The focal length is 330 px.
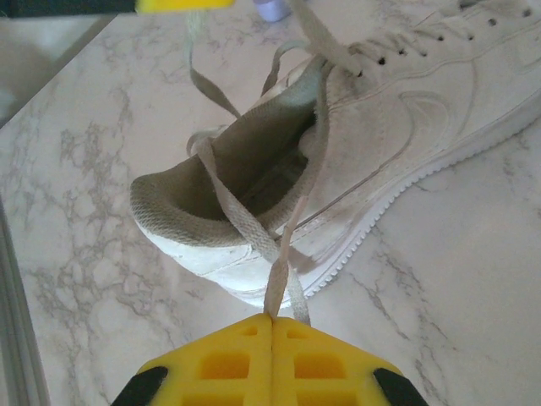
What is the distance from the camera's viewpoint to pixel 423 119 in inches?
6.00

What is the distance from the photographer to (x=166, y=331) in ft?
0.776

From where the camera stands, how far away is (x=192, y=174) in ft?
0.515

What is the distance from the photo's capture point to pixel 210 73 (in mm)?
357

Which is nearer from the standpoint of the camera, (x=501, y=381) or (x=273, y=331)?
(x=273, y=331)

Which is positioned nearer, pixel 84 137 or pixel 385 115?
pixel 385 115

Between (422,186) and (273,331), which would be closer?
(273,331)

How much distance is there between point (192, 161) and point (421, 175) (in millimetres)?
136

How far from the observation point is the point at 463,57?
15.3cm

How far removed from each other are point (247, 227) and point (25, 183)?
1.368ft

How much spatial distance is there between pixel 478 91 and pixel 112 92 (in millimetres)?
417

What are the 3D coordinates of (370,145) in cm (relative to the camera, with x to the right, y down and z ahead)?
(4.4, -2.6, 14.4)

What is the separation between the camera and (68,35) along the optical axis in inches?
22.73

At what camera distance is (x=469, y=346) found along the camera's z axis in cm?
16.3

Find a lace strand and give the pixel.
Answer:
(283, 255)

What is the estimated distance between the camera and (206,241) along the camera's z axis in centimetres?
12.8

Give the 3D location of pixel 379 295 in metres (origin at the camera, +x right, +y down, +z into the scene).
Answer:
(0.063, 0.051, 0.190)

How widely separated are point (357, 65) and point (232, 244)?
3.47 inches
